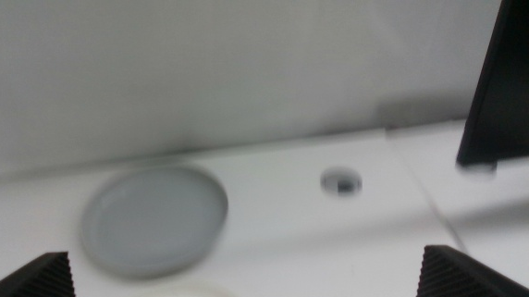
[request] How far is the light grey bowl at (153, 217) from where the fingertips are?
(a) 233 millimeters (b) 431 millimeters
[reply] b
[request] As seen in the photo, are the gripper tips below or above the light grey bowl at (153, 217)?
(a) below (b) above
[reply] a
